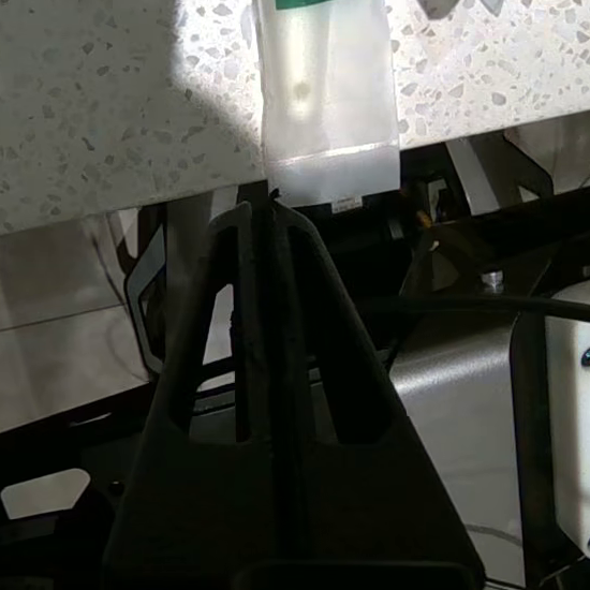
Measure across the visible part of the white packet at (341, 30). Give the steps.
Actual span ~ 3.8 cm
Endpoints: (259, 37), (388, 27)
Apparent span = sqrt((388 - 259)**2 + (37 - 27)**2) = 129 px
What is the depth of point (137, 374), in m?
1.194
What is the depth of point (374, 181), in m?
0.217
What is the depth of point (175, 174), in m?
0.215
